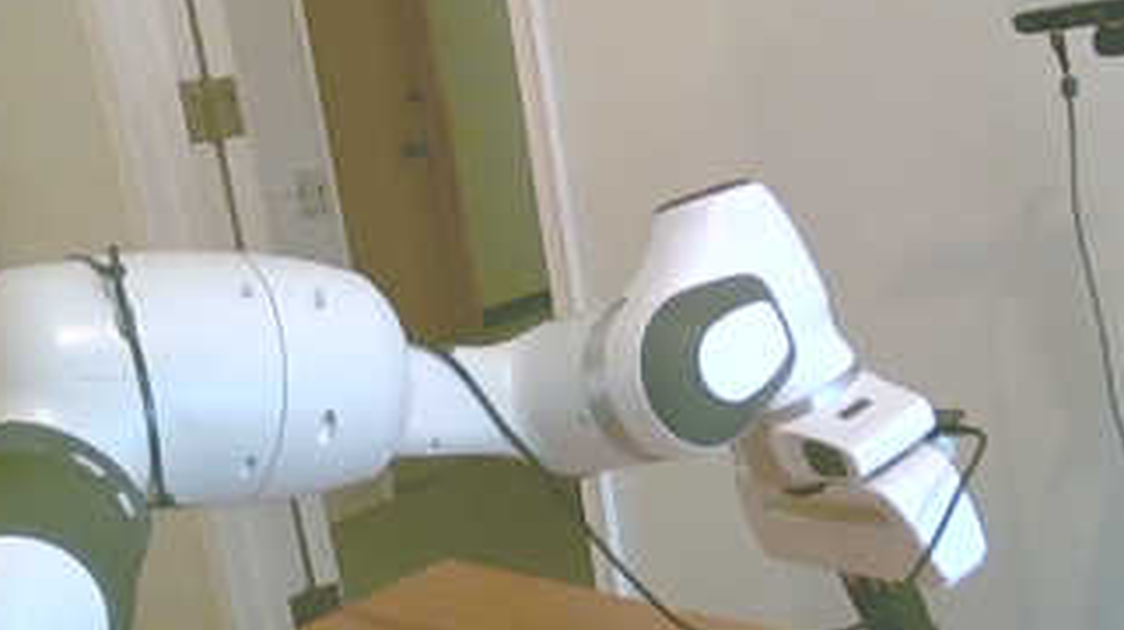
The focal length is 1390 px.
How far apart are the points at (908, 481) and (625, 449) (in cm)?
15.7
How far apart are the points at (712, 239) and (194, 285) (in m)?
0.31
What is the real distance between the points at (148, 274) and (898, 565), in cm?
45.3
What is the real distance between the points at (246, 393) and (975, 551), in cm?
41.7
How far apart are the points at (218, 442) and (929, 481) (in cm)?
39.3
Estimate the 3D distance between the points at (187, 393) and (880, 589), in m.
0.47
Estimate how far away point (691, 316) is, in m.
0.72
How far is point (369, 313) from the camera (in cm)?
58.5
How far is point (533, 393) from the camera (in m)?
0.78
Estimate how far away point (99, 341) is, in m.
0.51
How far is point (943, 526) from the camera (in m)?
0.76
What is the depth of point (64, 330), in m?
0.51
